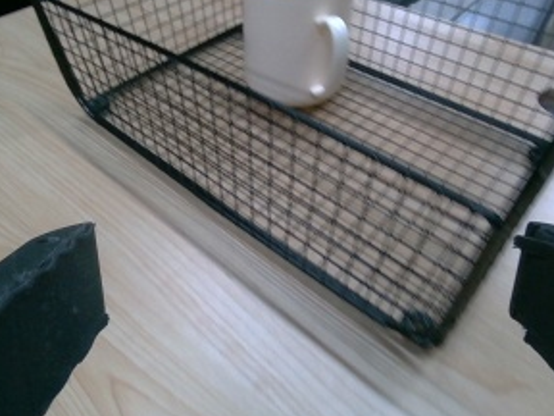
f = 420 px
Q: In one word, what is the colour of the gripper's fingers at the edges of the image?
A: Black
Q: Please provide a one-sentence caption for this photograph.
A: A pale mug stands inside a wire mesh basket on a tabletop.
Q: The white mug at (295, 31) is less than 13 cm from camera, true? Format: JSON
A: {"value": false}
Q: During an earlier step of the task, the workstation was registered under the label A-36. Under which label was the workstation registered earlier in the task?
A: The workstation was registered under the label A-36.
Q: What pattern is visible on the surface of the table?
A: Light wood grain
